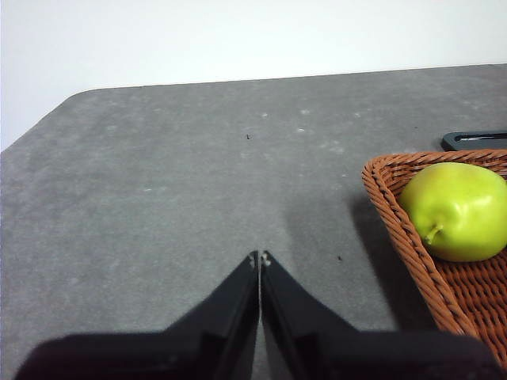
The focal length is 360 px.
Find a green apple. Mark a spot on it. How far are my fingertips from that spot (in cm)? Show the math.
Where the fingertips would meet: pixel (259, 263), depth ≈ 13.3 cm
Green apple: pixel (456, 210), depth ≈ 22.9 cm
Ahead = object depth - fingertip depth = 22.9 - 13.3 = 9.6 cm
Right of the fingertips ≈ 12.5 cm
Down from the fingertips ≈ -1.4 cm
Total distance = √(ahead² + right² + down²) = √(9.6² + 12.5² + (-1.4)²) = 15.8 cm
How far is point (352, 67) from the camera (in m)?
0.74
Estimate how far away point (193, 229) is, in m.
0.34
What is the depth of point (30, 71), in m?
0.69
